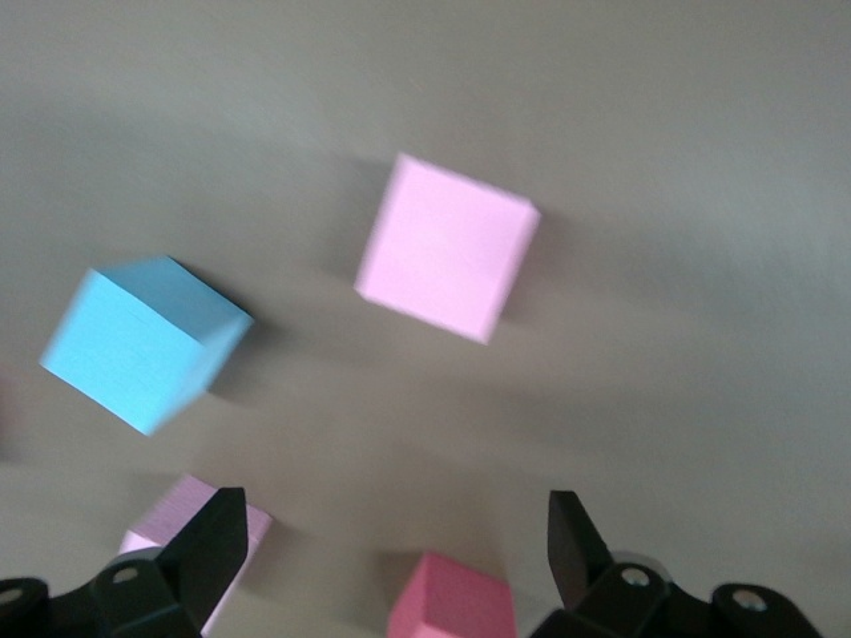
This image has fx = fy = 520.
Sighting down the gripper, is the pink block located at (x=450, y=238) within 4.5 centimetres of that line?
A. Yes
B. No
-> B.
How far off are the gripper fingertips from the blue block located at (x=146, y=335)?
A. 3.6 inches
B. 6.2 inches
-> B.
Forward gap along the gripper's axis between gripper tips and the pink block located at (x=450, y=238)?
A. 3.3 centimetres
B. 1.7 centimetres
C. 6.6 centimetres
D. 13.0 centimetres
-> C.
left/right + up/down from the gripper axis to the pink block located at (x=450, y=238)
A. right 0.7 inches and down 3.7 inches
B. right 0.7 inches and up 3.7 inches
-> B.
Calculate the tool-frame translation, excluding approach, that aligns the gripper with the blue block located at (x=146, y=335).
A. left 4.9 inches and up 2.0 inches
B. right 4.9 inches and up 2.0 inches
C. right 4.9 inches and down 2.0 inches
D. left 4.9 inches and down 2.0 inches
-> A.
